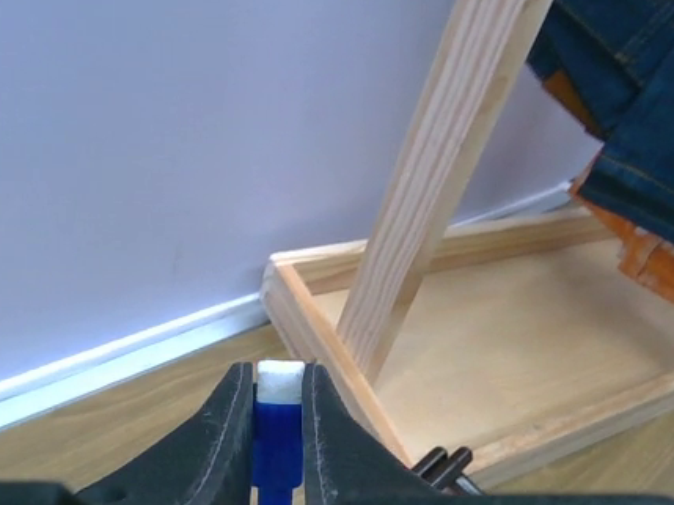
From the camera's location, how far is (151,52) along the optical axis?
1.174ft

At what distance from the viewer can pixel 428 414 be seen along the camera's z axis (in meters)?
0.502

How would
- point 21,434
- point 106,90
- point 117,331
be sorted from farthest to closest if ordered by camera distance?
1. point 117,331
2. point 21,434
3. point 106,90

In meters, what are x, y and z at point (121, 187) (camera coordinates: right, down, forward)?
(-0.142, -0.042, 0.404)

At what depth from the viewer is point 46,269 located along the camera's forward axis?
0.402 metres

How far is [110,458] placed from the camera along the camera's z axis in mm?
404

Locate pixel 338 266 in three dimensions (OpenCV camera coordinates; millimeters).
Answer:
(1, 13, 562)

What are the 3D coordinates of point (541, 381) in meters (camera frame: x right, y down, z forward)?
(0.188, 0.119, 0.568)

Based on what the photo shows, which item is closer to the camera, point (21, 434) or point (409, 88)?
point (21, 434)

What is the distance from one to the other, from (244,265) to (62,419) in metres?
0.198

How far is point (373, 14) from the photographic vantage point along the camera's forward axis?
1.495 feet

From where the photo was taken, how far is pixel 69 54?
1.069 feet

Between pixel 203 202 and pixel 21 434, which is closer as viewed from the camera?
pixel 21 434

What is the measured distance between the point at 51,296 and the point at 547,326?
1.532ft

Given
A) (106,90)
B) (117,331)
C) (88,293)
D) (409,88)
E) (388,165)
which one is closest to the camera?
(106,90)

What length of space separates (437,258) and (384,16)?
0.841 ft

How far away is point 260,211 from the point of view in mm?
512

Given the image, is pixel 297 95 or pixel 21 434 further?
pixel 297 95

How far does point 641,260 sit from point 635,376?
0.115 meters

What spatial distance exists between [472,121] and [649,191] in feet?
0.777

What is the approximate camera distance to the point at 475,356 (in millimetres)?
570

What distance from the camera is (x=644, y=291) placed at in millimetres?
727

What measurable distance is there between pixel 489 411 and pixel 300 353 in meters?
0.170
